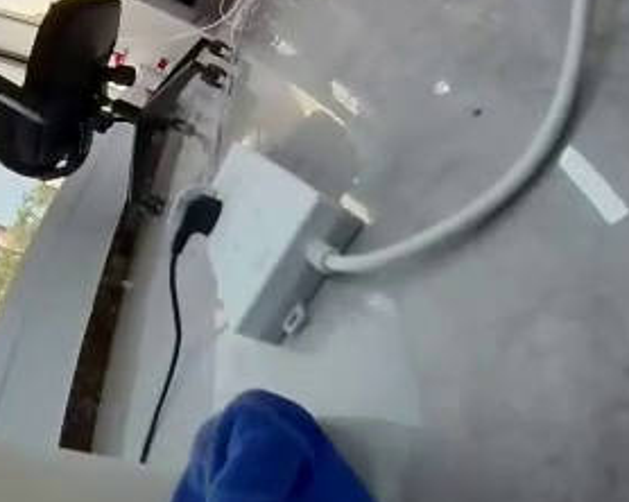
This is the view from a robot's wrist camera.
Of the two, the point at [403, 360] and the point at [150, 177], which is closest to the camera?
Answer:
The point at [403, 360]
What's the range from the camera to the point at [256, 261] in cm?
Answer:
19.5 centimetres
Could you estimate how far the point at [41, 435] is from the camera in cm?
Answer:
60.9 centimetres
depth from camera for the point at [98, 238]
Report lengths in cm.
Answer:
115.5 centimetres
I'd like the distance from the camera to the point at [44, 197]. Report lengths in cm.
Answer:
148.7 centimetres
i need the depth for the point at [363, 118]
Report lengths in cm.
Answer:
24.0 centimetres
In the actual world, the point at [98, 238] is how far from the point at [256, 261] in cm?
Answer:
122.8 centimetres
